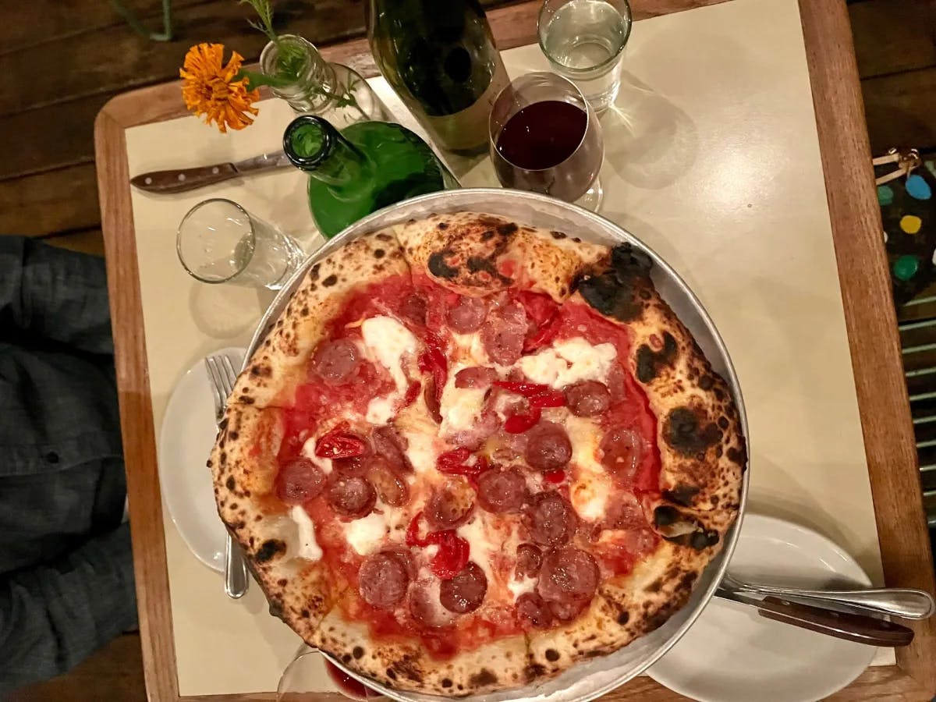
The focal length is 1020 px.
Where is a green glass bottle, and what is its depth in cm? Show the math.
Position in the image: (359, 168)
Edges: (290, 160), (457, 181)
Span in pixels = √((457 - 290)² + (181 - 160)²) = 168 px
Physical span ≈ 12.7 cm
Distance from the camera = focal length × physical span / span in pixels = 1020 × 12.7 / 168 = 77.1 cm
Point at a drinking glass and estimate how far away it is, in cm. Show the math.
Position in the image: (547, 140)
Edges: (512, 81), (593, 210)
Span in pixels = √((593 - 512)² + (210 - 81)²) = 152 px
Physical span ≈ 11.3 cm
Distance from the camera = focal length × physical span / span in pixels = 1020 × 11.3 / 152 = 75.8 cm
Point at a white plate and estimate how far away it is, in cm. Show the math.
Position in the image: (191, 463)
Edges: (193, 366), (198, 558)
Span in pixels = √((198 - 193)² + (558 - 366)²) = 192 px
Physical span ≈ 16.1 cm
Distance from the camera = focal length × physical span / span in pixels = 1020 × 16.1 / 192 = 85.5 cm
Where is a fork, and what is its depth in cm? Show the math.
Position in the image: (221, 393)
Edges: (218, 354), (237, 597)
Span in pixels = √((237 - 218)² + (597 - 354)²) = 244 px
Physical span ≈ 19.7 cm
Distance from the camera = focal length × physical span / span in pixels = 1020 × 19.7 / 244 = 82.4 cm
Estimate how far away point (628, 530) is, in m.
0.70
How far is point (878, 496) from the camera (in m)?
0.77
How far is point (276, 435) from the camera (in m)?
0.75
